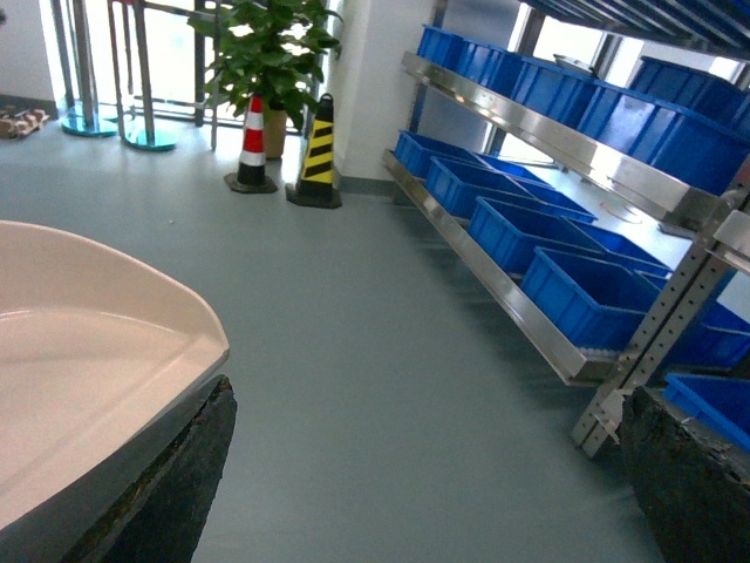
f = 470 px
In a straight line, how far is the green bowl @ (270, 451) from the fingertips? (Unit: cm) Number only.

Not visible.

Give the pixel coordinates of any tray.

(83, 339)

